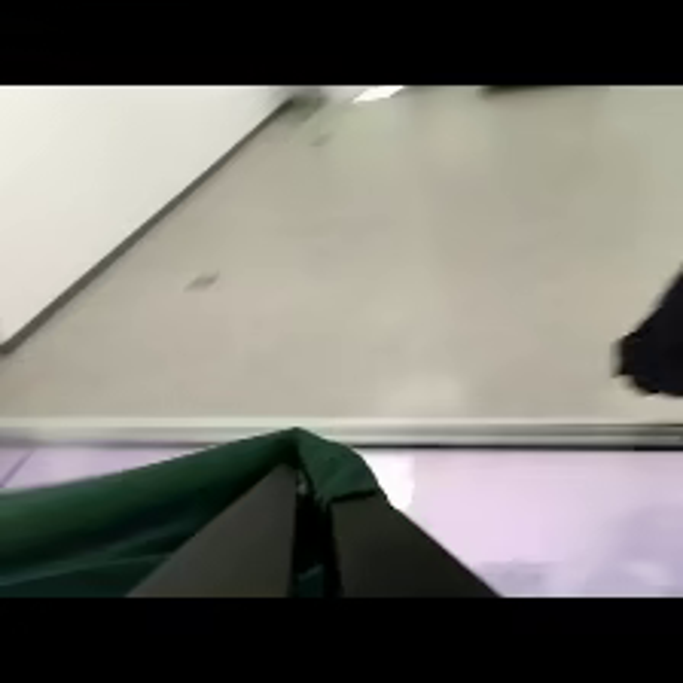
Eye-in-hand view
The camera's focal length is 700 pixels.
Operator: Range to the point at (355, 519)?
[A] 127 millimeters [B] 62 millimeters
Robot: A
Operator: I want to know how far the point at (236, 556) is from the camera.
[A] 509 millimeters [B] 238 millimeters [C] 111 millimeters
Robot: C
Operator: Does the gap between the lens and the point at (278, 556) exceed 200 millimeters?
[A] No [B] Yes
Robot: A
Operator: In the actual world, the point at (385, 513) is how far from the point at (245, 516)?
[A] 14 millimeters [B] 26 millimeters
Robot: B
